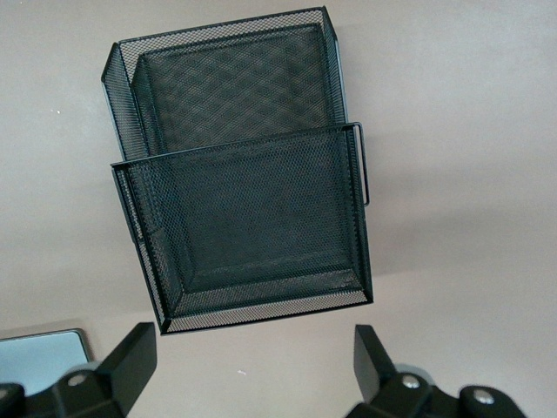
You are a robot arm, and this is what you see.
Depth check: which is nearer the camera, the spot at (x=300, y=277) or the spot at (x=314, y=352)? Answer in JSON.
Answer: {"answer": "spot at (x=300, y=277)"}
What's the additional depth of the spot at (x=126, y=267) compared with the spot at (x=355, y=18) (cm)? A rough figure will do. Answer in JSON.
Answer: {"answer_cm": 8}
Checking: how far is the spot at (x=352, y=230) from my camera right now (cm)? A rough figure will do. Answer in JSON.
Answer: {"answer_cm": 43}
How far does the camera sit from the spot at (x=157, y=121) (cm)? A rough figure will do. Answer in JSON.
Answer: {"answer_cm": 47}
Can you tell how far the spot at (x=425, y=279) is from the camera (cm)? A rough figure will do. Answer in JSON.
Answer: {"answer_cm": 53}
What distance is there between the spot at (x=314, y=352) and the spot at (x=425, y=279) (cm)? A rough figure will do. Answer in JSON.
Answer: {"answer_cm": 22}
